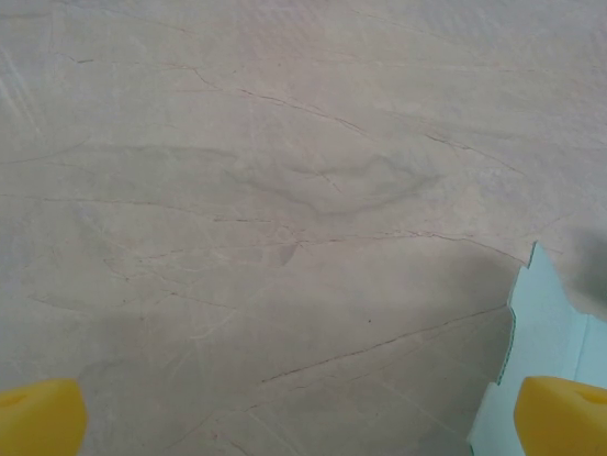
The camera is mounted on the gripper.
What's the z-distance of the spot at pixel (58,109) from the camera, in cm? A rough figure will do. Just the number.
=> 22
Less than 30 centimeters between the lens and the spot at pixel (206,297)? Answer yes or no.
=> yes
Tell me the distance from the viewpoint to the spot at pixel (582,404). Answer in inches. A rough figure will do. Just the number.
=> 3
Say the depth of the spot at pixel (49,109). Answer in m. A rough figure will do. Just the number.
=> 0.22
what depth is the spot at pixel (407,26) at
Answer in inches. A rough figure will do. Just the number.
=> 11
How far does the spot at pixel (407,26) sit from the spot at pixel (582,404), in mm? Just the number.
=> 273
